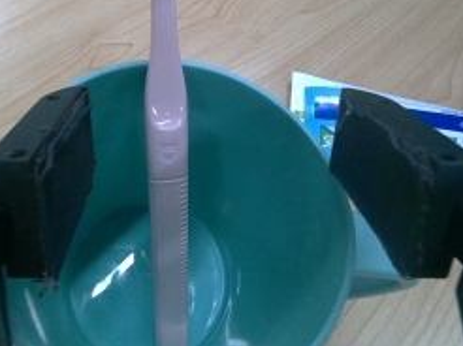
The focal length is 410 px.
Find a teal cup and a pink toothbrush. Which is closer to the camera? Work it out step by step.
Teal cup: pixel (279, 207), depth ~ 13.5 cm
Pink toothbrush: pixel (166, 130), depth ~ 10.3 cm
Compare the depths: 10.3 < 13.5
Answer: pink toothbrush
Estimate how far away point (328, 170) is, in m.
0.098
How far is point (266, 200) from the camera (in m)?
0.141
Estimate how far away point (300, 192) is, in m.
0.124
